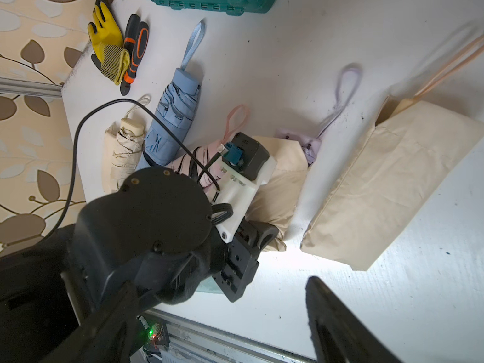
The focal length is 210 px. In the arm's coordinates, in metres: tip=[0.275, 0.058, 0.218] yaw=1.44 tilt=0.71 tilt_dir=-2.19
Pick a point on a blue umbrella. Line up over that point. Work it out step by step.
Blue umbrella: at (176, 107)
Going straight down, the gripper lands at: (321, 195)
Gap right in the image ≈ -0.228 m
Gap up in the image ≈ 0.112 m
Image right, in the arm's axes = (cos(yaw), sin(yaw)) = (cos(1.44), sin(1.44)) = (0.130, 0.991)
Image up, in the arm's axes = (-sin(yaw), cos(yaw)) = (-0.991, 0.130)
Move = gap right × image right + gap up × image up = -0.228 × (0.130, 0.991) + 0.112 × (-0.991, 0.130) = (-0.141, -0.211) m
New position = tip + move = (0.275, 0.058) + (-0.141, -0.211) = (0.134, -0.153) m
Distance to move = √((-0.141)² + (-0.211)²) = 0.254 m
Already lined up (within 0.02 m)? 0.254 ≥ 0.02, so no
